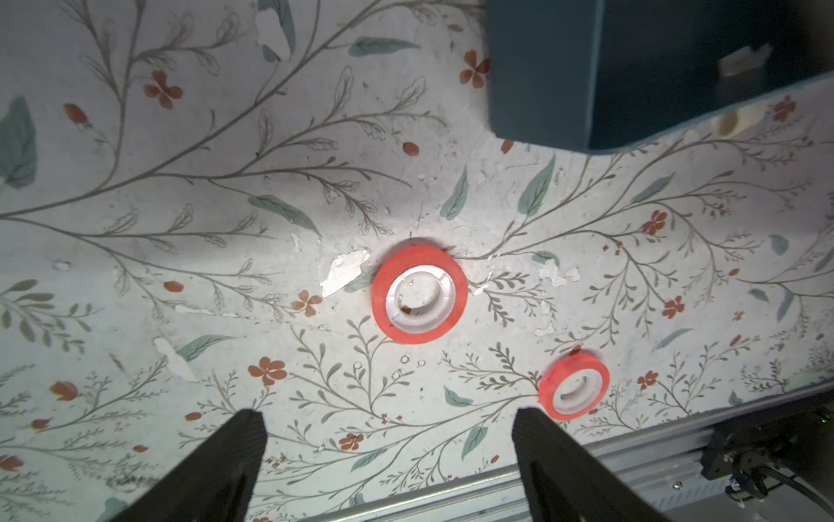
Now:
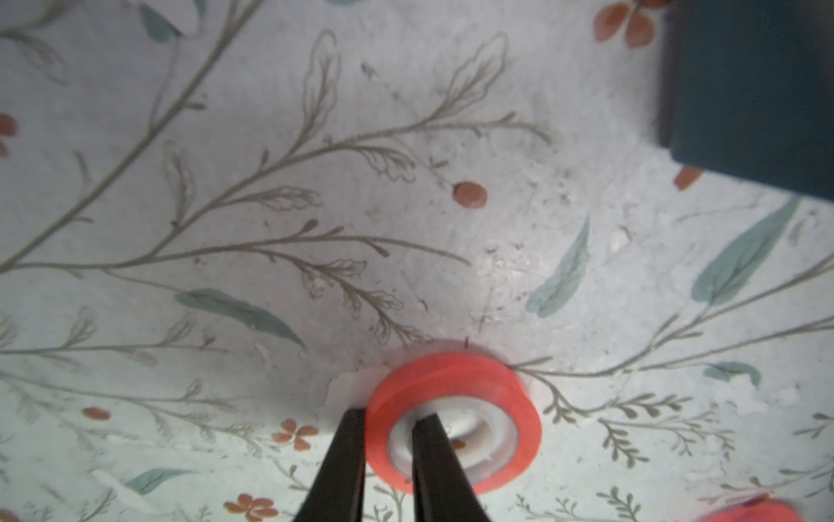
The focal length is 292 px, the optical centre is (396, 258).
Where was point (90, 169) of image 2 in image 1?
[216, 120]
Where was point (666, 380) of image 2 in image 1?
[514, 262]
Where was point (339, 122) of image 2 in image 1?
[350, 108]
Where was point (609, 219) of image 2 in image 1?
[475, 166]
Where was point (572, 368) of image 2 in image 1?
[466, 254]
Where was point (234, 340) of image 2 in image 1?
[278, 229]
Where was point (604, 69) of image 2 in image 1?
[466, 96]
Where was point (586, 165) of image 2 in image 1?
[463, 138]
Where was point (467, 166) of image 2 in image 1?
[409, 134]
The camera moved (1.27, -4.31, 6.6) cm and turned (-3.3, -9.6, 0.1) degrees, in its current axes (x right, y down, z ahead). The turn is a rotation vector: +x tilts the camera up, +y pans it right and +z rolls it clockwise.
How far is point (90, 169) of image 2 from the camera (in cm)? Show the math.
Match in image 1: (216, 120)
Lens distortion: small, but non-square pixels can throw off triangulation
Depth by eye ≈ 6.4 cm
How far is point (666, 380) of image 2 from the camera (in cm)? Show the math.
Match in image 1: (514, 262)
Lens distortion: small
Without the rotation = (514, 262) rotated by (3.3, 9.6, -0.1) degrees = (576, 244)
Disparity in y = 244 - 380 = -136 px
Pixels from centre = 244 - 258 = -14 px
Depth = (focal length × move down - pixels from centre × move ahead) / disparity = (292 × (-4.31) - (-14) × 6.6) / (-136) = (-1258.52 - (-92.4)) / (-136) = -1166.12 / (-136) = 8.6 cm
